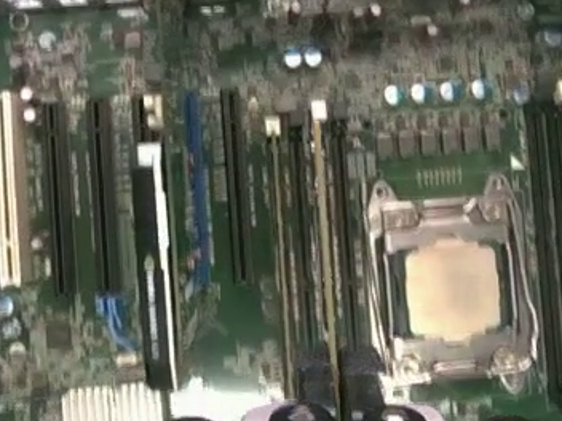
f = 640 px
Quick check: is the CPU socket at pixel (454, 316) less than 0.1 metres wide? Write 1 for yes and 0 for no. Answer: 1
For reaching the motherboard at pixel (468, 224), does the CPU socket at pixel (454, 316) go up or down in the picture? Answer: up
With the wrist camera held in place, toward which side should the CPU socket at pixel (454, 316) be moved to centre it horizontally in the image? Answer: left
